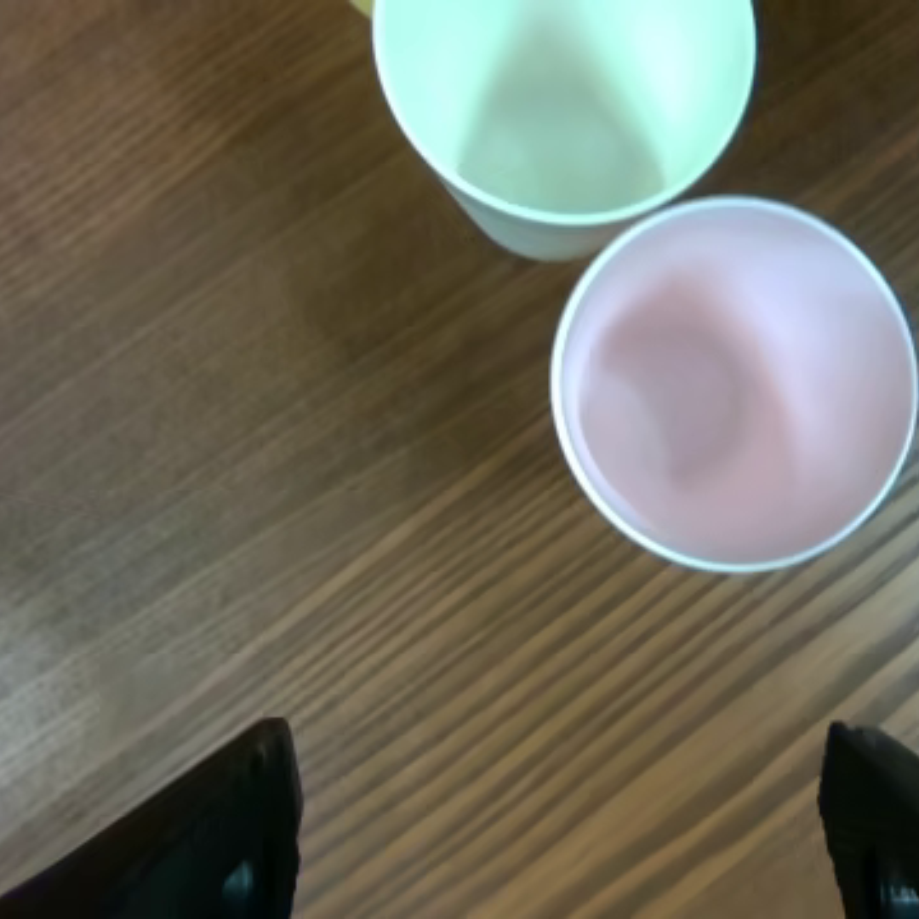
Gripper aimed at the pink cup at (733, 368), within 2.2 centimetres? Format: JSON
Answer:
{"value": false}
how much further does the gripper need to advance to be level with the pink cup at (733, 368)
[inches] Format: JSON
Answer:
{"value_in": 6.6}
